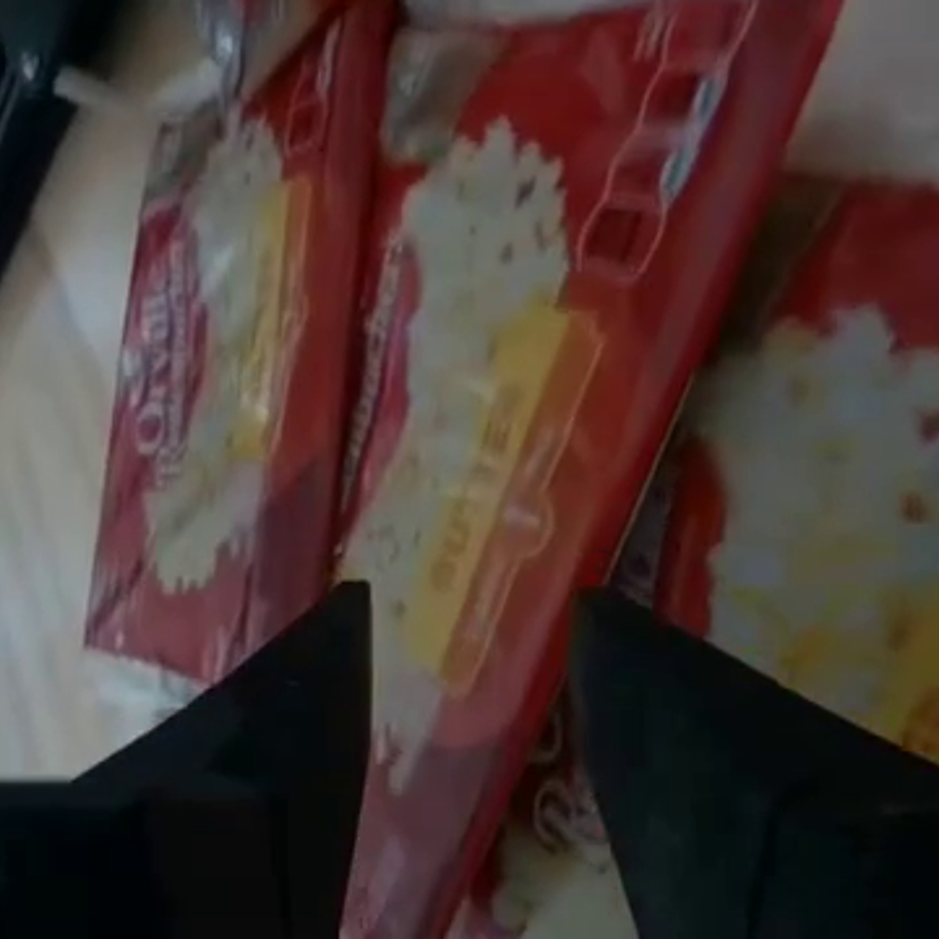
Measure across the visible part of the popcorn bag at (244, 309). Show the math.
Actual span ≈ 14.2 cm
Edges: (199, 679), (273, 81)
Apparent span = sqrt((273 - 199)^2 + (679 - 81)^2) = 603 px
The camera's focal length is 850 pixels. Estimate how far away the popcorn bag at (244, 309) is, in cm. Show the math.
Distance = focal length * actual span / apparent span = 850 * 14.2 / 603 = 20.0 cm
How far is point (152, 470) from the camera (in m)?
0.22
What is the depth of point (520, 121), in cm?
14.8
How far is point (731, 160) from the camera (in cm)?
12.0
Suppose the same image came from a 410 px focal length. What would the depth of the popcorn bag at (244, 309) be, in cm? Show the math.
Distance = focal length * actual span / apparent span = 410 * 14.2 / 603 = 9.7 cm
